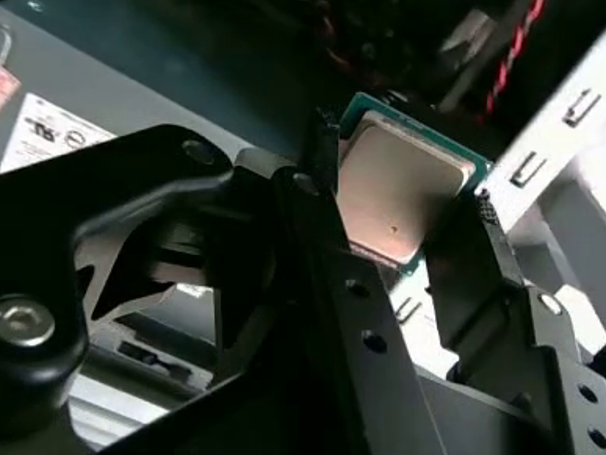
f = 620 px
Is pixel <154, 219> or is pixel <204, 327> the farther one from the camera?
[1] pixel <154, 219>
[2] pixel <204, 327>
[2] pixel <204, 327>

Is pixel <162, 222> farther from the camera than pixel <406, 246>?
[1] No
[2] Yes
[1] No

Please compare pixel <13, 449> and pixel <479, 8> and say which is nearer to the camera.
[1] pixel <13, 449>
[2] pixel <479, 8>
[1] pixel <13, 449>

Let me know the depth of pixel <296, 38>.
[1] 0.216 meters
[2] 0.311 meters
[2] 0.311 meters

distance pixel <479, 8> and pixel <162, 222>
[1] 0.150 meters
[2] 0.084 meters
[3] 0.047 meters
[1] 0.150 meters

